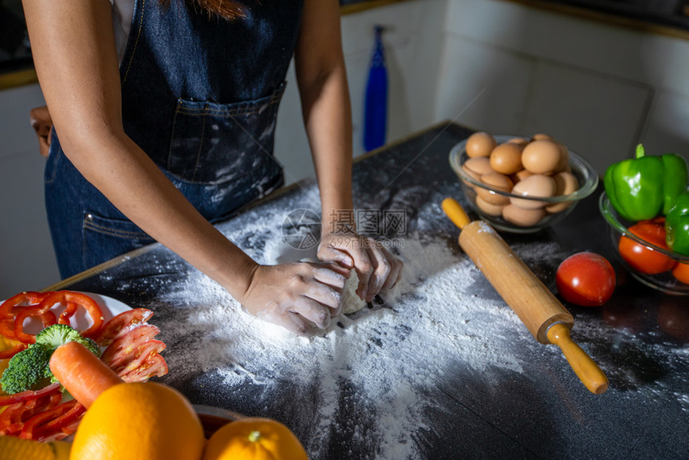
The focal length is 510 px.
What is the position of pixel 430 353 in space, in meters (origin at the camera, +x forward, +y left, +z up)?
(0.79, -0.13, -0.19)

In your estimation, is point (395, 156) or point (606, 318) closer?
point (606, 318)

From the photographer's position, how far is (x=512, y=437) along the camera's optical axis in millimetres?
661

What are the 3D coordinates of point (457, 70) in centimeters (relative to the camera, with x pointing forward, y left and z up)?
(279, -62, 87)

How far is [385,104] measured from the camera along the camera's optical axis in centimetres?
256

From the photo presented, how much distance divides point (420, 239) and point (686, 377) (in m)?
0.50

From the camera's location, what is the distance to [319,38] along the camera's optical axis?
1100 mm

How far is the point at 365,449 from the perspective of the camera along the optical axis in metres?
0.64

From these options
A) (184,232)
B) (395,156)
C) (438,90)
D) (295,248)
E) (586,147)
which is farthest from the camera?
(438,90)

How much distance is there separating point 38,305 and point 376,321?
0.53 meters

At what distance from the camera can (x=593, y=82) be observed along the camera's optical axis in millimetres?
2279

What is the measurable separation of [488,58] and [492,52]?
0.13 feet

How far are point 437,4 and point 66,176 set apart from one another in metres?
2.17

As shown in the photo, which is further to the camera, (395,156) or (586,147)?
(586,147)

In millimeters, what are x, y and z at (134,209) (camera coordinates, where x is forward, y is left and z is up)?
(786, 322, 31)

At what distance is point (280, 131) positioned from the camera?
230 centimetres

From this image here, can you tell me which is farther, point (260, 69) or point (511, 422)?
point (260, 69)

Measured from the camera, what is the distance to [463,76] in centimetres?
277

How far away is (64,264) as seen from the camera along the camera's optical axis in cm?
119

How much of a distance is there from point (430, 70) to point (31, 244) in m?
2.10

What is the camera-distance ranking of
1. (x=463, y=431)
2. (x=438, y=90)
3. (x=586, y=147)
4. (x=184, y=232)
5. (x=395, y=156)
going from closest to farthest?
(x=463, y=431), (x=184, y=232), (x=395, y=156), (x=586, y=147), (x=438, y=90)

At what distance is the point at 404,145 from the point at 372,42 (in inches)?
48.4

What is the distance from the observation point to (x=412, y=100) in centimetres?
286
